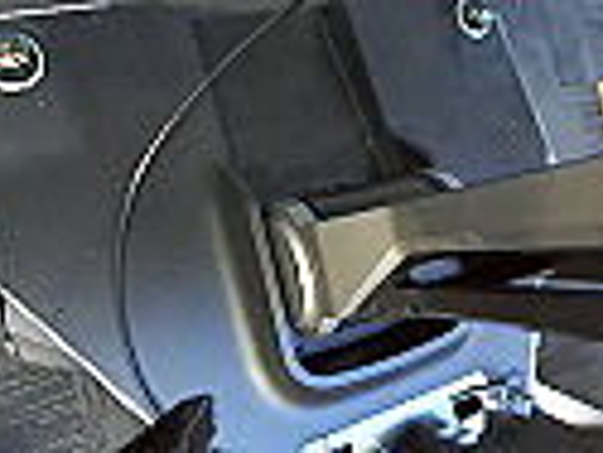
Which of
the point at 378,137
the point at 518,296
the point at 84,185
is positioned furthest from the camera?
the point at 378,137

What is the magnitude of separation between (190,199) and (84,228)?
9.8 cm

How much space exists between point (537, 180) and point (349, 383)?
0.975ft

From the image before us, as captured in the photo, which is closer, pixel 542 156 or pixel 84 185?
pixel 84 185

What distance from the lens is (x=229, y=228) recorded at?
0.405m

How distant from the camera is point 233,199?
405 millimetres

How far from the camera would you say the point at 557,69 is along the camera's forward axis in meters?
1.058

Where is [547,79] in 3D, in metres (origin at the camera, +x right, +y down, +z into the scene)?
(0.557, -0.335, 1.044)

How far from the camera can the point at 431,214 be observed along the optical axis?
240mm

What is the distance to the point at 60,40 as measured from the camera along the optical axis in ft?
1.294

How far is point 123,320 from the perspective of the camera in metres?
0.363

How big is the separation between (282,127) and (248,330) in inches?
9.22

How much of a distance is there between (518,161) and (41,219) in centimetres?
55.2

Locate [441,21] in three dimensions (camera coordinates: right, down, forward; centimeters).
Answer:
(17.9, -26.5, 58.3)

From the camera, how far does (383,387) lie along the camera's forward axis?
43.8cm

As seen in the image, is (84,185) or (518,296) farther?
(84,185)

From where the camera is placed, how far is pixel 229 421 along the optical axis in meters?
0.377

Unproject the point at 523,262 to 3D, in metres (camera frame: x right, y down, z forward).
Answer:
(0.144, 0.024, 0.294)

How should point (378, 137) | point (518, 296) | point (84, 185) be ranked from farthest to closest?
point (378, 137)
point (84, 185)
point (518, 296)

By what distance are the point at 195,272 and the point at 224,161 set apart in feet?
0.379

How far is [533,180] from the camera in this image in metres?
0.186

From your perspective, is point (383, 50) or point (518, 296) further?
point (383, 50)

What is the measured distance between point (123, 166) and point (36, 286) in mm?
130
